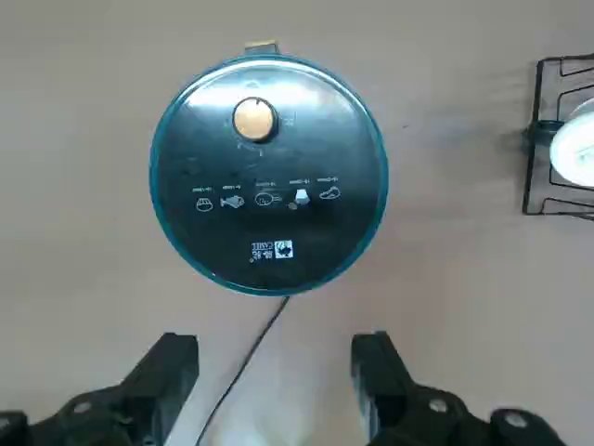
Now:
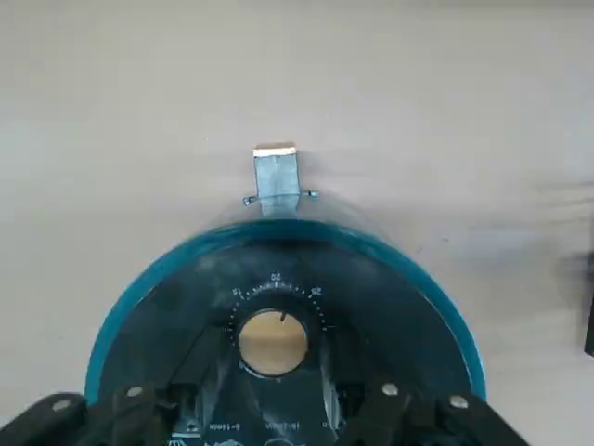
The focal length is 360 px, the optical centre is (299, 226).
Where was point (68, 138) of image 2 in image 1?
[105, 61]
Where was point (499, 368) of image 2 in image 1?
[454, 229]
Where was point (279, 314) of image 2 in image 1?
[256, 100]
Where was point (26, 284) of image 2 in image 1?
[84, 181]
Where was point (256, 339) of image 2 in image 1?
[244, 115]
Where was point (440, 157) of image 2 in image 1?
[398, 56]
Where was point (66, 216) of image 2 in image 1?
[109, 125]
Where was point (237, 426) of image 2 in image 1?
[238, 186]
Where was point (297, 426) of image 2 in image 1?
[273, 184]
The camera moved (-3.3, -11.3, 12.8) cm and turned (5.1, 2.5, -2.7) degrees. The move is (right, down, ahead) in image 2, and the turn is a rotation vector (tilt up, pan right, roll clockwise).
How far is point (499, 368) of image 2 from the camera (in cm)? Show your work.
In image 1: (454, 229)
Lens distortion: small
Without the rotation = (454, 229) rotated by (-5.1, -2.5, 2.7) degrees = (435, 268)
Shift in y = 268 - 368 = -100 px
Pixels from centre = 268 - 226 = 42 px
Depth = (focal length · move down - pixels from centre · move ahead) / shift = (360 · (-11.3) - 42 · 12.8) / (-100) = (-4068 - 537.6) / (-100) = -4605.6 / (-100) = 46.1 cm
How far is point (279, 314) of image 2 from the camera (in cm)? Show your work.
In image 1: (256, 100)
Lens distortion: small
Without the rotation = (256, 100) rotated by (-5.1, -2.5, 2.7) degrees = (246, 132)
Shift in y = 132 - 314 = -182 px
Pixels from centre = 132 - 226 = -94 px
Depth = (focal length · move down - pixels from centre · move ahead) / shift = (360 · (-11.3) - (-94) · 12.8) / (-182) = (-4068 - (-1203.2)) / (-182) = -2864.8 / (-182) = 15.7 cm
